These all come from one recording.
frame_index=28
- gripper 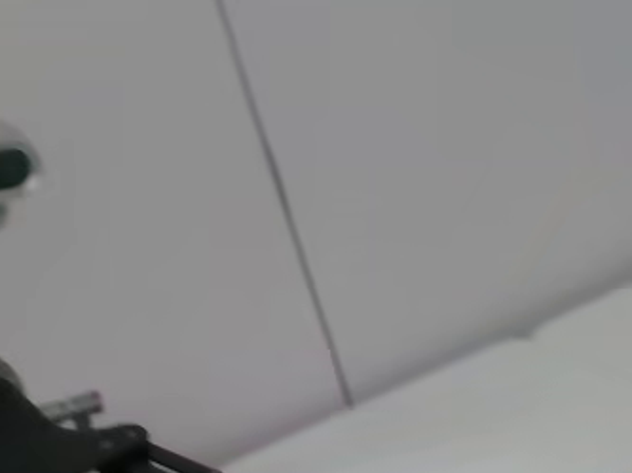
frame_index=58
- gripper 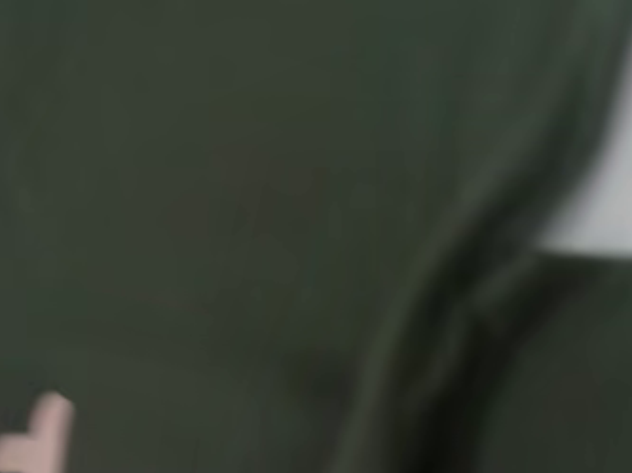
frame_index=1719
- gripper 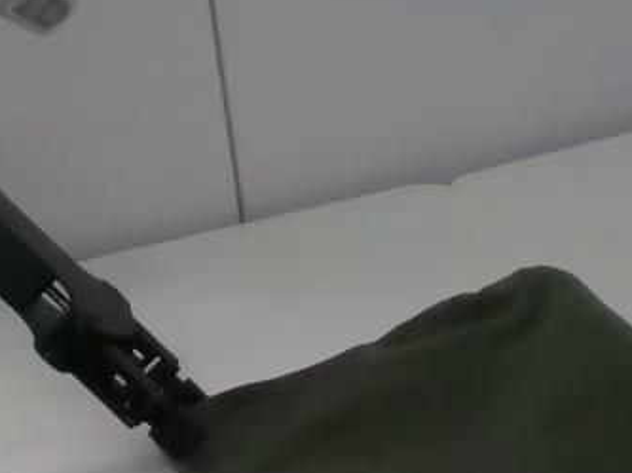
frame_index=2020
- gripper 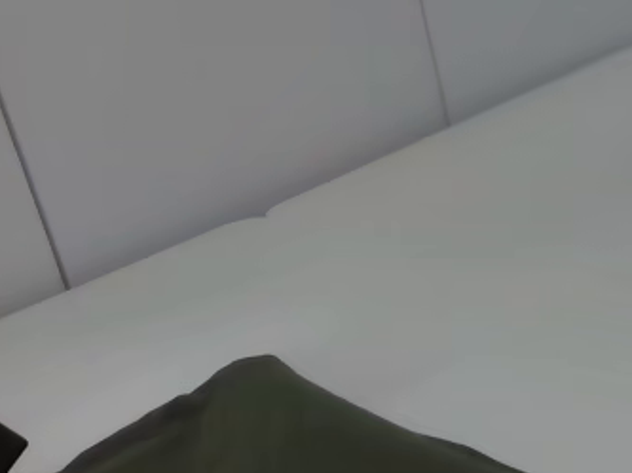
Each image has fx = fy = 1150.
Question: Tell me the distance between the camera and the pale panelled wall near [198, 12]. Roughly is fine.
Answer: around 90 centimetres

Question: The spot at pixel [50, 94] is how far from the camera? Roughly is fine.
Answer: around 85 centimetres

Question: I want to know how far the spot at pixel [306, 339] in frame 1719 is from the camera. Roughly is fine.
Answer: around 64 centimetres

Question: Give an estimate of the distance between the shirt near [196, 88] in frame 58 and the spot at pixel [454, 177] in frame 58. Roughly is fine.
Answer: around 13 centimetres

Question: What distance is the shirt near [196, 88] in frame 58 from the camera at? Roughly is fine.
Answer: around 45 centimetres

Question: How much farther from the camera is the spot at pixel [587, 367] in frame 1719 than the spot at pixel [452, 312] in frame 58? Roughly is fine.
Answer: 23 centimetres

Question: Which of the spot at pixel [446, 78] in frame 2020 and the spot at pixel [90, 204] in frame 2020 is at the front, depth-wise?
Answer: the spot at pixel [90, 204] in frame 2020

